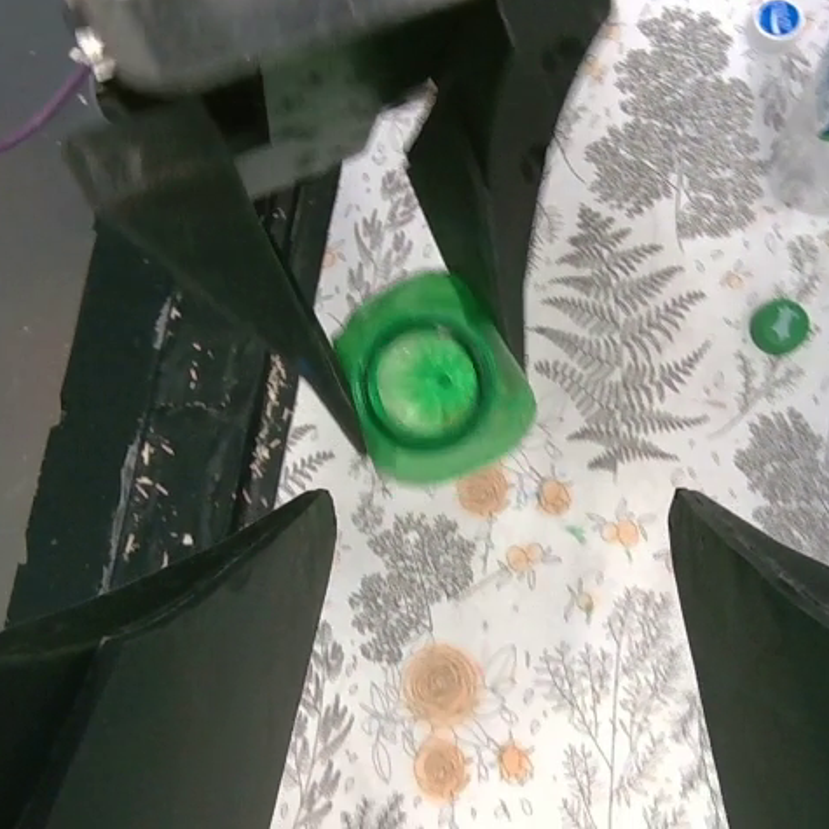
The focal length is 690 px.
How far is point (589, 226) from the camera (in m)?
0.40
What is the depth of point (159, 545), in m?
0.39
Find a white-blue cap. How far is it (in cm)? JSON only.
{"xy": [777, 25], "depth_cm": 40.3}
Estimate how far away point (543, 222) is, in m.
0.41
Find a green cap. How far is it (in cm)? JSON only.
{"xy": [777, 327], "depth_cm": 37.2}
